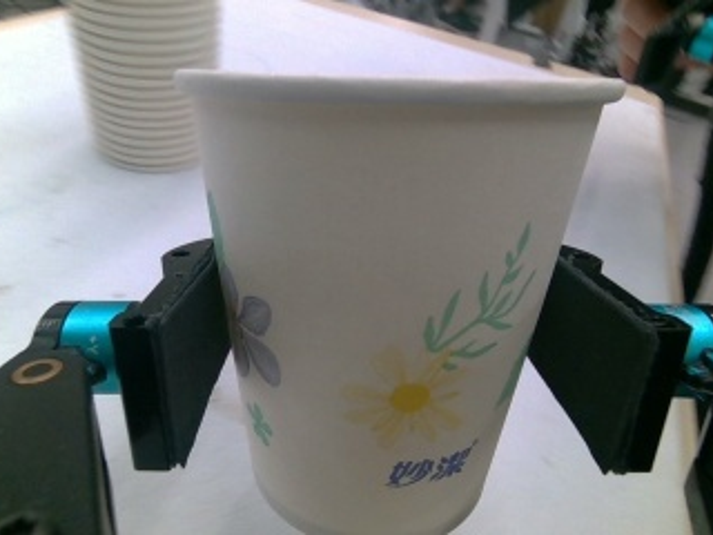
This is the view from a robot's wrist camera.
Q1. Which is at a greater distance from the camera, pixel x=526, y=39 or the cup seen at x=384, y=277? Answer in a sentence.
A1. Of pixel x=526, y=39 and the cup seen at x=384, y=277, the one with the larger depth is pixel x=526, y=39.

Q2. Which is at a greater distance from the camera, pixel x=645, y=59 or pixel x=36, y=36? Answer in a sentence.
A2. Of pixel x=645, y=59 and pixel x=36, y=36, the one with the larger depth is pixel x=36, y=36.

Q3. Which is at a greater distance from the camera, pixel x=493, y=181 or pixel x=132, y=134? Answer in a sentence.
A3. Of pixel x=493, y=181 and pixel x=132, y=134, the one with the larger depth is pixel x=132, y=134.

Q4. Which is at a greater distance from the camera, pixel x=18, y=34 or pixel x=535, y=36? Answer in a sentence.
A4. Of pixel x=18, y=34 and pixel x=535, y=36, the one with the larger depth is pixel x=535, y=36.

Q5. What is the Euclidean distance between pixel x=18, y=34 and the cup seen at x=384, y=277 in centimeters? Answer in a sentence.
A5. Between pixel x=18, y=34 and the cup seen at x=384, y=277, the distance is 45.0 cm.

